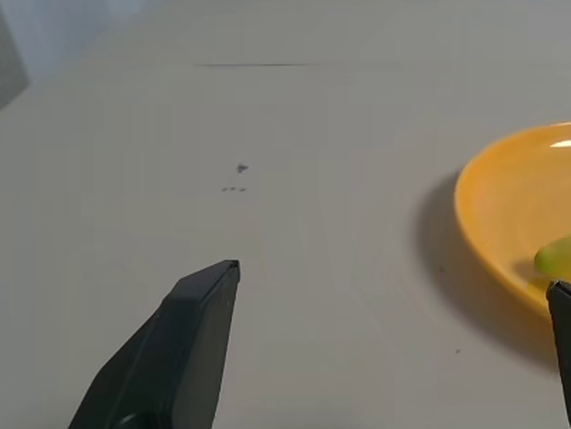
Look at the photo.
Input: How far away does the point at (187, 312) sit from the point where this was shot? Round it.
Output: Approximately 4 inches.
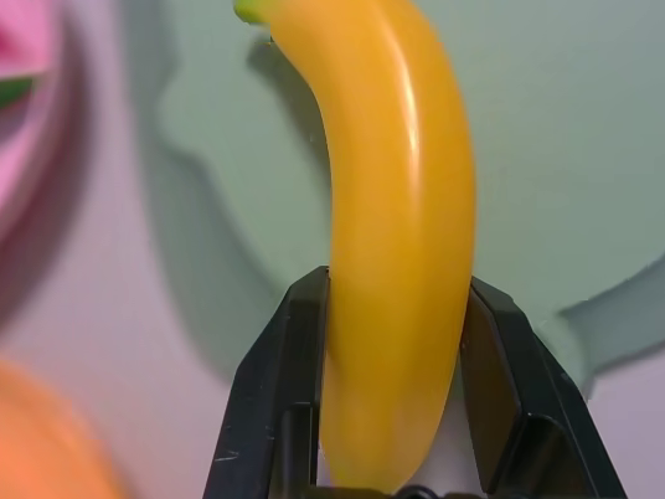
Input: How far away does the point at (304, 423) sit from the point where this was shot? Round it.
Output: Approximately 3 inches.
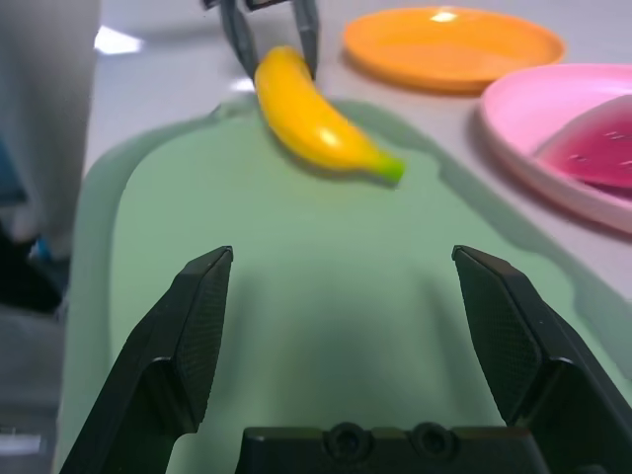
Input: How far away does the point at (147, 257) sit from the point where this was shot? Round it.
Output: Approximately 7 inches.
